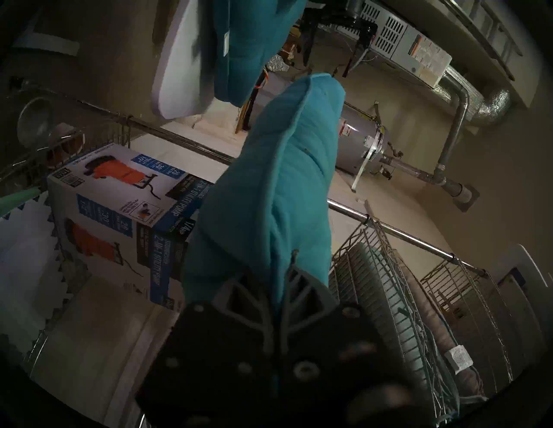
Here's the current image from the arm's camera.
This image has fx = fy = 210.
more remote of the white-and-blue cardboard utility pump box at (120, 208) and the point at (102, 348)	the point at (102, 348)
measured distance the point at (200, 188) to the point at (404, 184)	308 centimetres
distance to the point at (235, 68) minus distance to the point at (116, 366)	-7 centimetres
